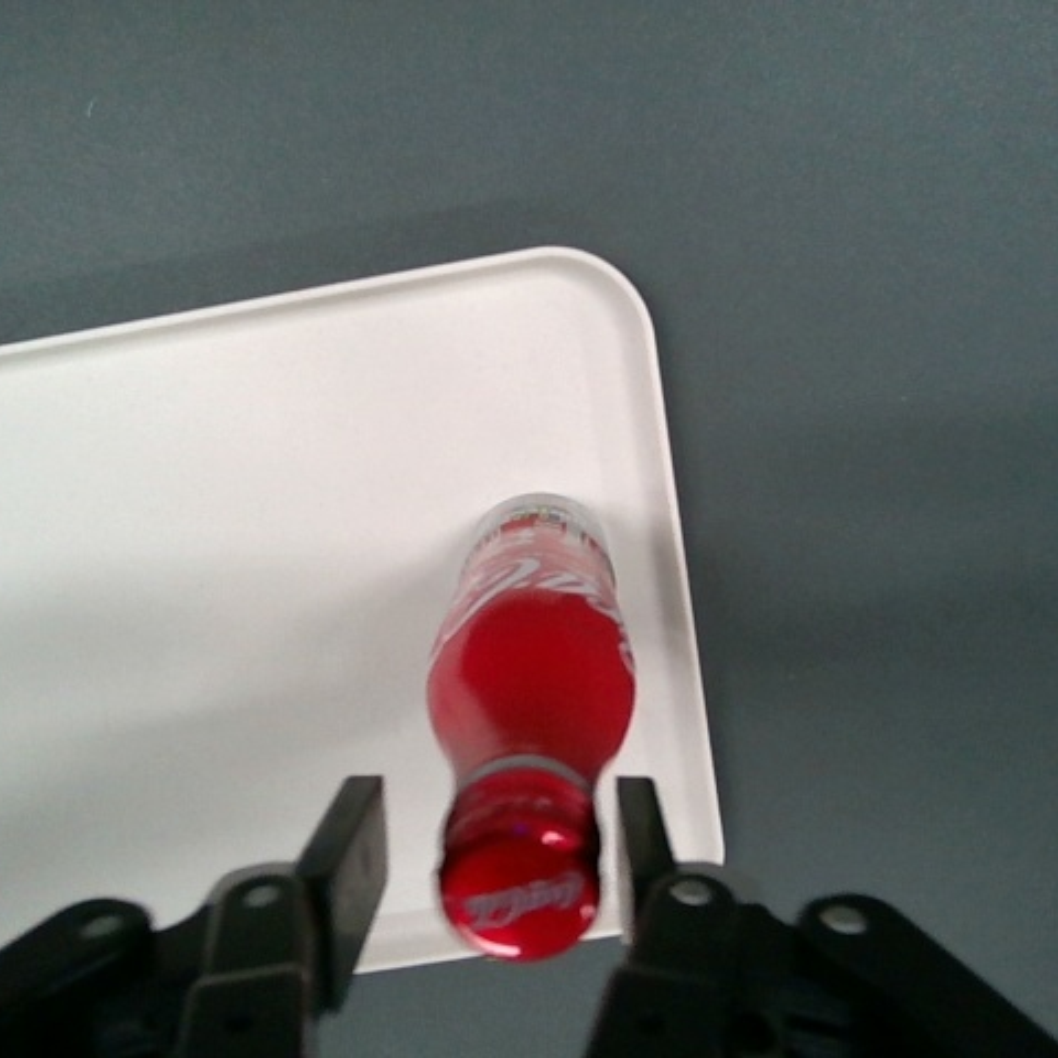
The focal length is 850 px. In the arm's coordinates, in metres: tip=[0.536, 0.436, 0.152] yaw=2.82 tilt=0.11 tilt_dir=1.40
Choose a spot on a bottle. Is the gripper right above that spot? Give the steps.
Bottle: at (534, 662)
Spot straight below the gripper: (488, 821)
Gap right in the picture ≈ 0.009 m
Gap up in the picture ≈ 0.019 m
Picture right, in the arm's axes = (cos(yaw), sin(yaw)) = (cos(2.82), sin(2.82)) = (-0.949, 0.316)
Picture up, in the arm's axes = (-sin(yaw), cos(yaw)) = (-0.316, -0.949)
Move = gap right · picture right + gap up · picture up = 0.009 · (-0.949, 0.316) + 0.019 · (-0.316, -0.949) = (-0.015, -0.015) m
Target = tip + move = (0.536, 0.436) + (-0.015, -0.015) = (0.521, 0.421) m
Length of the move = √((-0.015)² + (-0.015)²) = 0.021 m
Lined up (within 0.02 m)? 0.021 ≥ 0.02, so no
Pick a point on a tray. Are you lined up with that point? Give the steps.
Tray: at (142, 567)
Spot straight below the gripper: (488, 821)
Gap right in the picture ≈ -0.135 m
Gap up in the picture ≈ 0.004 m
Picture right, in the arm's axes = (cos(yaw), sin(yaw)) = (cos(2.82), sin(2.82)) = (-0.949, 0.316)
Picture up, in the arm's axes = (-sin(yaw), cos(yaw)) = (-0.316, -0.949)
Move = gap right · picture right + gap up · picture up = -0.135 · (-0.949, 0.316) + 0.004 · (-0.316, -0.949) = (0.127, -0.046) m
Target = tip + move = (0.536, 0.436) + (0.127, -0.046) = (0.663, 0.390) m
Length of the move = √(0.127² + (-0.046)²) = 0.135 m
Lined up (within 0.02 m)? 0.135 ≥ 0.02, so no
